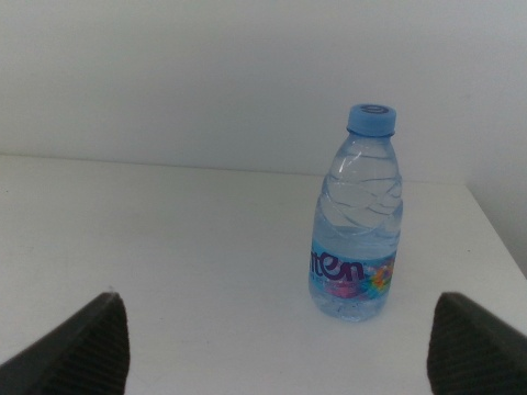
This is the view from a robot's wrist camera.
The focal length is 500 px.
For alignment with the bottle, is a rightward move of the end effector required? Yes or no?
yes

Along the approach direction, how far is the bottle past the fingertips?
223 mm

